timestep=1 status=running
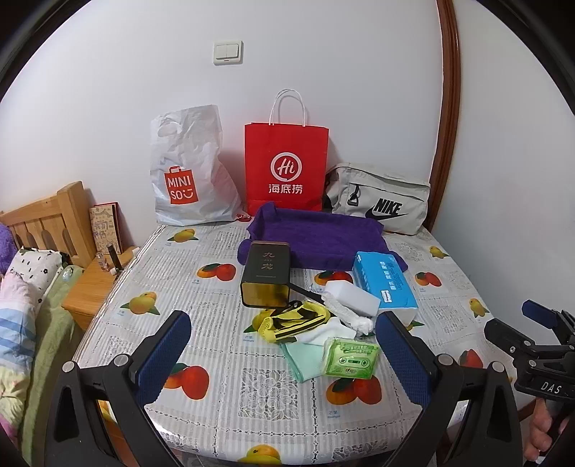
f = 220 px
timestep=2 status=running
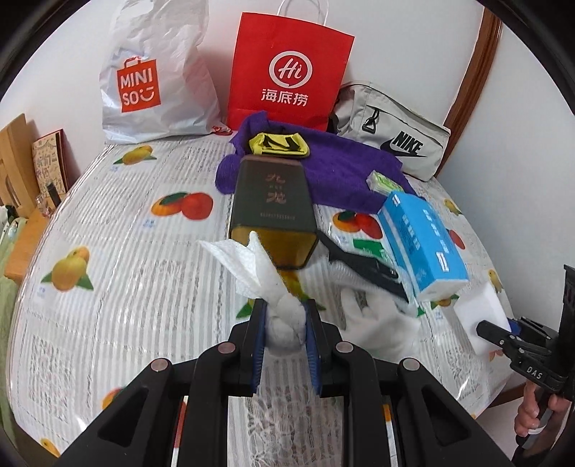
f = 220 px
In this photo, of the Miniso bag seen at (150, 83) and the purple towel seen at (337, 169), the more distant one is the purple towel.
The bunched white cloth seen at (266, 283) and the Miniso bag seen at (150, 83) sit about 37 centimetres from each other.
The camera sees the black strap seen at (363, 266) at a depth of 22 centimetres.
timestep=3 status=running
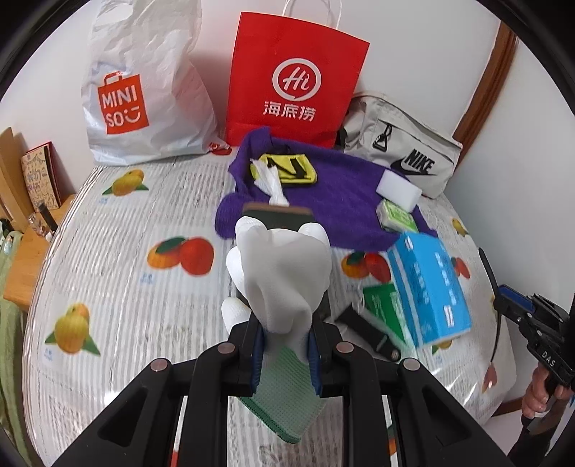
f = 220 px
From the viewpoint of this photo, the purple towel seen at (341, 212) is 34 centimetres away.
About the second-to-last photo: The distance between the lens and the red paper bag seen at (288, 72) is 33 centimetres.
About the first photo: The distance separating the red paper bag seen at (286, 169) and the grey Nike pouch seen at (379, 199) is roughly 29 centimetres.
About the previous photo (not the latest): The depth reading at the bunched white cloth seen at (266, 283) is 12 centimetres.
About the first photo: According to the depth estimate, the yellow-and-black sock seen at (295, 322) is 31 centimetres from the camera.
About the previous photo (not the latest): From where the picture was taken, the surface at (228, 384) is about 6 centimetres away.
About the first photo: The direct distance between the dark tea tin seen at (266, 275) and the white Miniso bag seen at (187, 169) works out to 33 centimetres.
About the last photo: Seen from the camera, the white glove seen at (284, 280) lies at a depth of 9 centimetres.
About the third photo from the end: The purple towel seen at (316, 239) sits 56 centimetres from the camera.
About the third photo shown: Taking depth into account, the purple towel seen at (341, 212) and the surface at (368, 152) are 19 centimetres apart.
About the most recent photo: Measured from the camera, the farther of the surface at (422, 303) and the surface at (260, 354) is the surface at (422, 303).
